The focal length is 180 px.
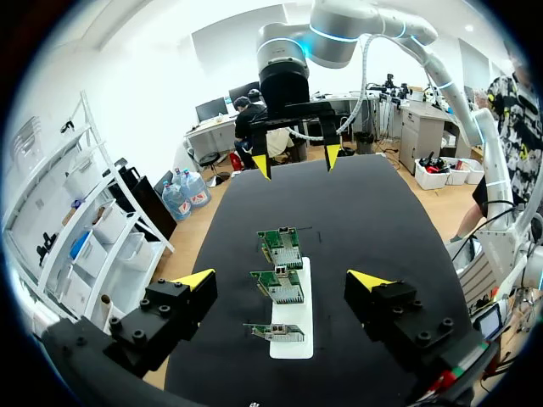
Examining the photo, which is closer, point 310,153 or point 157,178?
point 157,178

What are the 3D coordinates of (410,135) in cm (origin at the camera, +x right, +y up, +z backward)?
(145.4, 80.3, -147.8)

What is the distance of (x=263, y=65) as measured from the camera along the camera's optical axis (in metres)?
0.236

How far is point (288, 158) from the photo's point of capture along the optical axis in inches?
88.04

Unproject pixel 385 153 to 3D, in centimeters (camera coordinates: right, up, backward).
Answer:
(148.3, 74.8, -210.8)

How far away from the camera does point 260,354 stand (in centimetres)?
25.3

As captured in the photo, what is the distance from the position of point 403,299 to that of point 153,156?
2.620 meters

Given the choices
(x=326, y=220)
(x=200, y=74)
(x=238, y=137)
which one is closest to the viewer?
(x=326, y=220)

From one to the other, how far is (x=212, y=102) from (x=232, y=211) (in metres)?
2.990

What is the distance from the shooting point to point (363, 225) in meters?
0.434

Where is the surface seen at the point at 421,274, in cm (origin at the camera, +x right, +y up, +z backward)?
(31.8, -15.1, -28.6)

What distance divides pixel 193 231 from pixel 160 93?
6.987 feet

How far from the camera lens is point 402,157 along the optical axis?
179.3 cm

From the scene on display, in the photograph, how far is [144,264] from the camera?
3.910 feet

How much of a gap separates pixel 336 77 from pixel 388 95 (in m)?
0.950

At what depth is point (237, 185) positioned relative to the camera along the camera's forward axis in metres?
0.723

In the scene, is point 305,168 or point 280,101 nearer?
point 280,101

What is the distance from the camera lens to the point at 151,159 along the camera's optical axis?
1852 mm

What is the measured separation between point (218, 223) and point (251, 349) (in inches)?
15.91

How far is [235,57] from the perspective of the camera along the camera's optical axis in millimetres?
2155

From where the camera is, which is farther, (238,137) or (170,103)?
(170,103)

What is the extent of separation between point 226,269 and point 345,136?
2453 mm

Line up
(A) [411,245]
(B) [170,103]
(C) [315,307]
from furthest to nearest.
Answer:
(B) [170,103] → (A) [411,245] → (C) [315,307]
